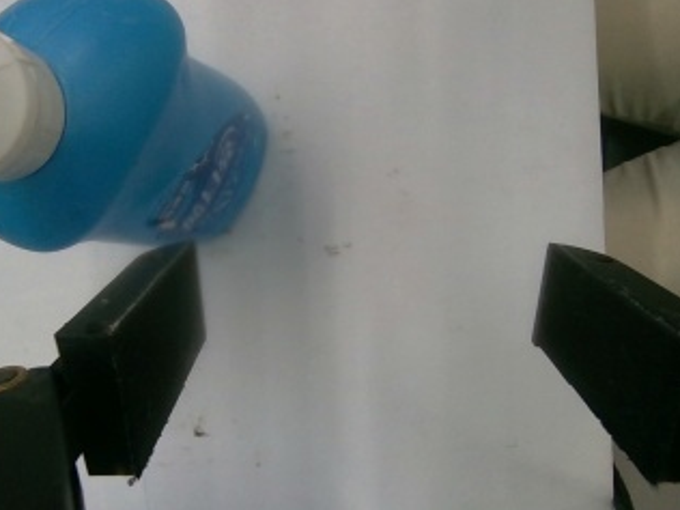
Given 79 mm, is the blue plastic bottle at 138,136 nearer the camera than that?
Nope.
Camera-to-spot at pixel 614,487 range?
Approx. 302 mm.
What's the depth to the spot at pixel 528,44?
Approx. 275 mm.
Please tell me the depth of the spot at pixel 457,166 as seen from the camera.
Approx. 281 mm.
